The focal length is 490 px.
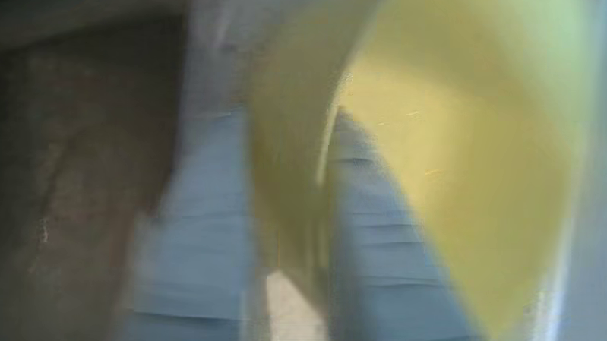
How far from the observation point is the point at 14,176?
23.4cm

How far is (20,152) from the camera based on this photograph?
0.232m

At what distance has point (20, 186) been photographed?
231 millimetres

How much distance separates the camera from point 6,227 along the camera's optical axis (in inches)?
9.41

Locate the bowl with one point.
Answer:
(467, 129)

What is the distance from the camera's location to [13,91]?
0.234m

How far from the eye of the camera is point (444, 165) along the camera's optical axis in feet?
0.635

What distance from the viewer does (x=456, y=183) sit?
0.196 m

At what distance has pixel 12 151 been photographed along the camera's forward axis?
236 millimetres

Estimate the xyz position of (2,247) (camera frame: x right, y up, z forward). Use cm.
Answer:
(-15.9, -4.2, 24.1)
